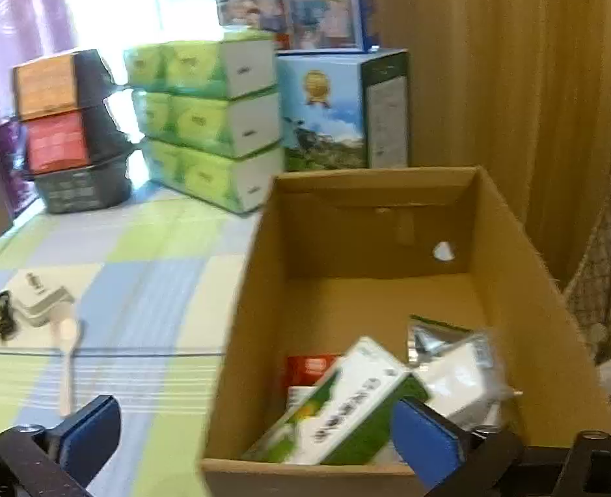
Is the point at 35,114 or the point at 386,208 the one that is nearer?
the point at 386,208

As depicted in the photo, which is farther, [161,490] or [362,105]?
[362,105]

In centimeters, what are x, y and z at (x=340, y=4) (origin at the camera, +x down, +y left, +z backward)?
(-33.3, -5.4, -60.8)

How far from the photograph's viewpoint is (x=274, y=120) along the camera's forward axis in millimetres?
675

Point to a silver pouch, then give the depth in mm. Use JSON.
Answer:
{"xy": [453, 350], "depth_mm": 337}

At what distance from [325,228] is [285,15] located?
34.1cm

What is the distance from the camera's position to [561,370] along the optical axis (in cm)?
27.6

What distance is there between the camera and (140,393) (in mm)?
420

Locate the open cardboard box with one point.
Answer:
(245, 331)

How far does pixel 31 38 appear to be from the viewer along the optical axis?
1.425 m

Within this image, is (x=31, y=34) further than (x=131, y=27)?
No

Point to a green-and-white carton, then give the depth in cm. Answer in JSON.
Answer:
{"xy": [343, 415], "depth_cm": 27.3}

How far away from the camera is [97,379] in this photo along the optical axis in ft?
1.430

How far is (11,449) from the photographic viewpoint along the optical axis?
71 millimetres

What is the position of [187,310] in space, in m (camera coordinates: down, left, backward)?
(0.068, 0.130, -0.523)

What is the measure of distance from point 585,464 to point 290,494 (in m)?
0.170

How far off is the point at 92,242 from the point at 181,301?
22.8 cm

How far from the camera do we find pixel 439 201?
1.590 feet

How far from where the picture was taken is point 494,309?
43.9 centimetres

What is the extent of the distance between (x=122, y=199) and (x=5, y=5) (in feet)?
4.047
